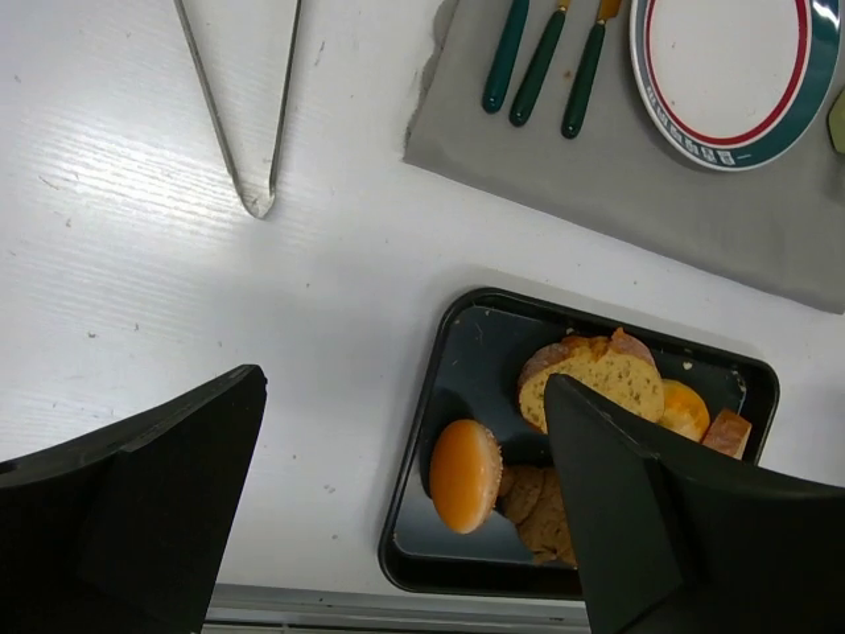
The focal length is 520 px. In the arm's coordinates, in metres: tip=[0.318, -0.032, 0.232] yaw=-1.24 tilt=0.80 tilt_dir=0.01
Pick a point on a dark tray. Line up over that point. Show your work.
Dark tray: at (491, 329)
Spot straight below the gripper: (315, 304)
Error right in the picture ≈ 0.132 m
Error up in the picture ≈ -0.022 m
Picture right, in the arm's axes = (cos(yaw), sin(yaw)) = (cos(-1.24), sin(-1.24)) = (0.325, -0.946)
Picture up, in the arm's axes = (-sin(yaw), cos(yaw)) = (0.946, 0.325)
Move = error right × picture right + error up × picture up = 0.132 × (0.325, -0.946) + (-0.022) × (0.946, 0.325) = (0.022, -0.132) m
Goal = tip + move = (0.318, -0.032) + (0.022, -0.132) = (0.340, -0.164) m
Length of the move = √(0.022² + (-0.132)²) = 0.134 m
Already lined up (within 0.02 m)? 0.134 ≥ 0.02, so no
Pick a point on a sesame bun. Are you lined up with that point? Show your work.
Sesame bun: at (465, 476)
Spot straight below the gripper: (315, 304)
Error right in the picture ≈ 0.097 m
Error up in the picture ≈ -0.119 m
Picture right, in the arm's axes = (cos(yaw), sin(yaw)) = (cos(-1.24), sin(-1.24)) = (0.325, -0.946)
Picture up, in the arm's axes = (-sin(yaw), cos(yaw)) = (0.946, 0.325)
Move = error right × picture right + error up × picture up = 0.097 × (0.325, -0.946) + (-0.119) × (0.946, 0.325) = (-0.081, -0.130) m
Goal = tip + move = (0.318, -0.032) + (-0.081, -0.130) = (0.237, -0.162) m
Length of the move = √((-0.081)² + (-0.130)²) = 0.153 m
Lined up (within 0.02 m)? 0.153 ≥ 0.02, so no
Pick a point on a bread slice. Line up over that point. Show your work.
Bread slice: at (729, 432)
Spot straight below the gripper: (315, 304)
Error right in the picture ≈ 0.333 m
Error up in the picture ≈ -0.110 m
Picture right, in the arm's axes = (cos(yaw), sin(yaw)) = (cos(-1.24), sin(-1.24)) = (0.325, -0.946)
Picture up, in the arm's axes = (-sin(yaw), cos(yaw)) = (0.946, 0.325)
Move = error right × picture right + error up × picture up = 0.333 × (0.325, -0.946) + (-0.110) × (0.946, 0.325) = (0.004, -0.351) m
Goal = tip + move = (0.318, -0.032) + (0.004, -0.351) = (0.322, -0.383) m
Length of the move = √(0.004² + (-0.351)²) = 0.351 m
Already lined up (within 0.02 m)? 0.351 ≥ 0.02, so no
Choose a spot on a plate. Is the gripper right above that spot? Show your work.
Plate: at (734, 73)
Spot straight below the gripper: (315, 304)
Error right in the picture ≈ 0.328 m
Error up in the picture ≈ 0.180 m
Picture right, in the arm's axes = (cos(yaw), sin(yaw)) = (cos(-1.24), sin(-1.24)) = (0.325, -0.946)
Picture up, in the arm's axes = (-sin(yaw), cos(yaw)) = (0.946, 0.325)
Move = error right × picture right + error up × picture up = 0.328 × (0.325, -0.946) + 0.180 × (0.946, 0.325) = (0.277, -0.252) m
Goal = tip + move = (0.318, -0.032) + (0.277, -0.252) = (0.595, -0.284) m
Length of the move = √(0.277² + (-0.252)²) = 0.374 m
Lined up (within 0.02 m)? 0.374 ≥ 0.02, so no
